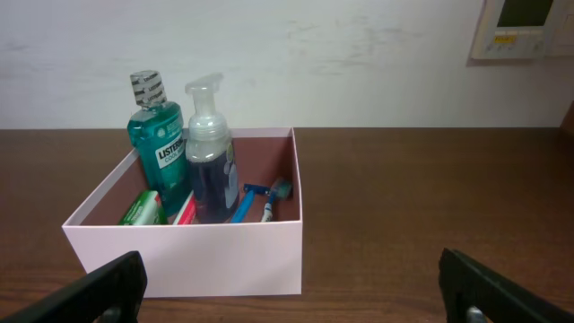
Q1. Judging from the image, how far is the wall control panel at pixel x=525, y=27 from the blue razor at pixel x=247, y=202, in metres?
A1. ~0.581 m

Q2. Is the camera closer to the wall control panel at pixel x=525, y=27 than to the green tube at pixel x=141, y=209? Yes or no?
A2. no

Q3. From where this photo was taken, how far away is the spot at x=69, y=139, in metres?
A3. ~0.586 m

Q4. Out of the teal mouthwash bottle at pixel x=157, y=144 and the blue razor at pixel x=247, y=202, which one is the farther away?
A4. the blue razor

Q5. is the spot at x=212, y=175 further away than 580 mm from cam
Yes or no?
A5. no

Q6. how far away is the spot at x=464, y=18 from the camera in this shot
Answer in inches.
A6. ~20.4 in

